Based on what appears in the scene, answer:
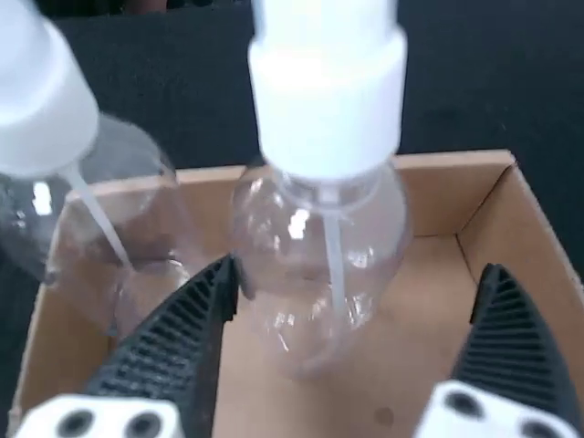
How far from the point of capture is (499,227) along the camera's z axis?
15.1 centimetres

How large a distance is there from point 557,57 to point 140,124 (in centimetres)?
23.2

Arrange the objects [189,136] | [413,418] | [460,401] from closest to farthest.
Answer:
[460,401]
[413,418]
[189,136]

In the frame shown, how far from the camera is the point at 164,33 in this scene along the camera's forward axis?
0.776 feet

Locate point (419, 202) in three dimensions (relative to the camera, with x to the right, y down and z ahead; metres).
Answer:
(0.050, -0.004, 0.157)

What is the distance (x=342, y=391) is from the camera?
14.5 centimetres

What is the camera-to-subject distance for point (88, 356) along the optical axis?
0.135 m

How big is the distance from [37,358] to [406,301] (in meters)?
0.122

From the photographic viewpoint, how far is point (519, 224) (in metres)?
0.140

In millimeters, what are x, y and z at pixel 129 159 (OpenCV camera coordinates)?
(-32, -11, 85)

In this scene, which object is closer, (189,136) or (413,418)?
(413,418)

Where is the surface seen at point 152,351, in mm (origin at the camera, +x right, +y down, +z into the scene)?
(-28, 29, 86)

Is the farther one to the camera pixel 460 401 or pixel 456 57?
pixel 456 57

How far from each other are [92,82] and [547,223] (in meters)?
0.217

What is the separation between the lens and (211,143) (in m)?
0.202

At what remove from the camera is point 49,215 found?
7.8 centimetres

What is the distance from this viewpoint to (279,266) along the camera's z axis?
91 mm

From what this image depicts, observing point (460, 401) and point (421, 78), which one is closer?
point (460, 401)

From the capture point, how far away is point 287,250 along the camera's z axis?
0.088m

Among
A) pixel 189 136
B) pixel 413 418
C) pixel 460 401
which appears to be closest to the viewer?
pixel 460 401

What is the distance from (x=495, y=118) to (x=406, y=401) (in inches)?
5.91

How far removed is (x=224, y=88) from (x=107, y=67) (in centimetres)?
6.5

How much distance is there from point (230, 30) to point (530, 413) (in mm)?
230
